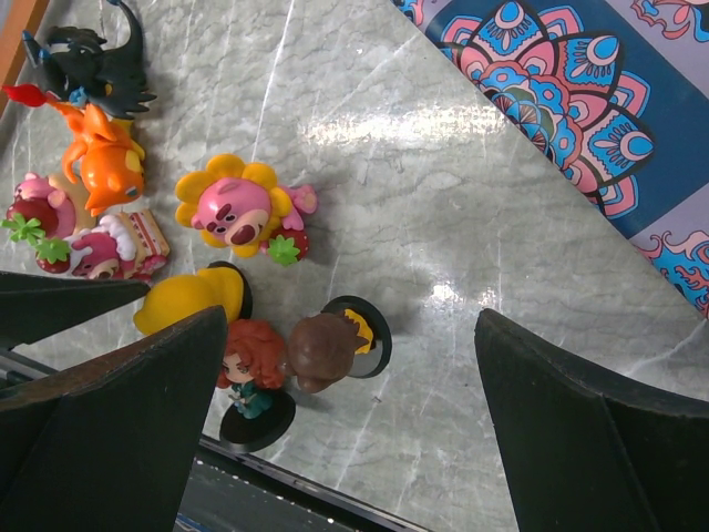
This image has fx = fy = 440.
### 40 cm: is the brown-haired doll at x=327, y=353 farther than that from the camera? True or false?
false

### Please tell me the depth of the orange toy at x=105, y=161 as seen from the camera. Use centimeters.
Around 27.8 cm.

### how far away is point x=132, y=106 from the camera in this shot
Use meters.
I'd estimate 0.261 m.

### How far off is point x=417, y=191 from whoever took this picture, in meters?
That's 0.208 m.

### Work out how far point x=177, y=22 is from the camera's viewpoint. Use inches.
I'd estimate 10.6 in.

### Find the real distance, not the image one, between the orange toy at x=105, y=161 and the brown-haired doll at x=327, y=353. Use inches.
Roughly 8.1 in.

